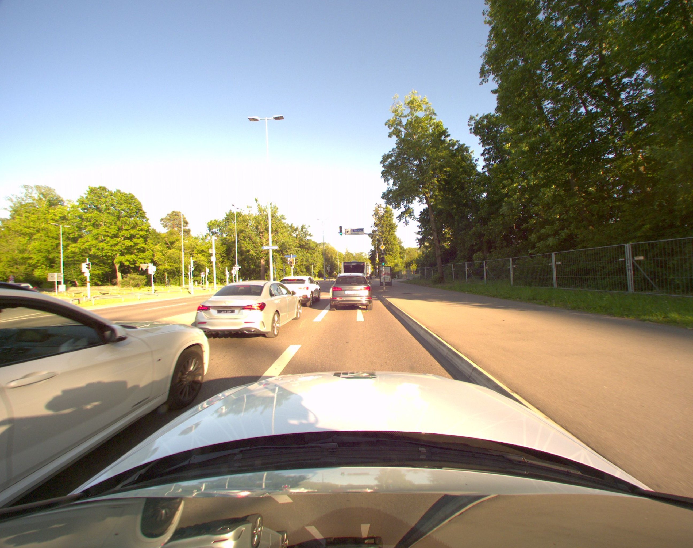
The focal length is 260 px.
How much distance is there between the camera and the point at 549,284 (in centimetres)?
1331

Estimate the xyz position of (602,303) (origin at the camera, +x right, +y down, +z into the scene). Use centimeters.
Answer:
(750, 90, 774)

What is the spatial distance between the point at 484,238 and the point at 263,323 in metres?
20.7

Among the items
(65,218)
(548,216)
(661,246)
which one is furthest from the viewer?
(65,218)

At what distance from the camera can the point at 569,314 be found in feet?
23.6

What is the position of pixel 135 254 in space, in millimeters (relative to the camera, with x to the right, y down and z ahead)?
(-48247, -3874, 57856)

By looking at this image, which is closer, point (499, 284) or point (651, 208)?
point (651, 208)

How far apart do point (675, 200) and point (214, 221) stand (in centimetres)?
8466

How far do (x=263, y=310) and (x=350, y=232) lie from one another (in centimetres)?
1829

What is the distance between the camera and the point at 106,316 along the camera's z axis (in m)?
2.26

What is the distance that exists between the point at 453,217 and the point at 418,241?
43.4ft

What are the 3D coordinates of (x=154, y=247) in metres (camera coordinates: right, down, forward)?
(-48.80, -6.12, 64.12)

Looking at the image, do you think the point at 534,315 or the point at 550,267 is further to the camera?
the point at 550,267

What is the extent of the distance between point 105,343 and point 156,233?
88.9 meters

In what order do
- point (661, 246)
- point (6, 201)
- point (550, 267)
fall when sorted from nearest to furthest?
point (661, 246)
point (550, 267)
point (6, 201)

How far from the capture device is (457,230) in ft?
94.4

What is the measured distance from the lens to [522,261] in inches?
655

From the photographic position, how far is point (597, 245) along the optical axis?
1107 centimetres

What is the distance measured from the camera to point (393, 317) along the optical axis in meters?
9.35

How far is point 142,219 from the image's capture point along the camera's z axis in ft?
189

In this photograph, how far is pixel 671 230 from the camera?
9765 mm

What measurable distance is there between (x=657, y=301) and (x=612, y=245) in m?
4.41

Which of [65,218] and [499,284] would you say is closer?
[499,284]
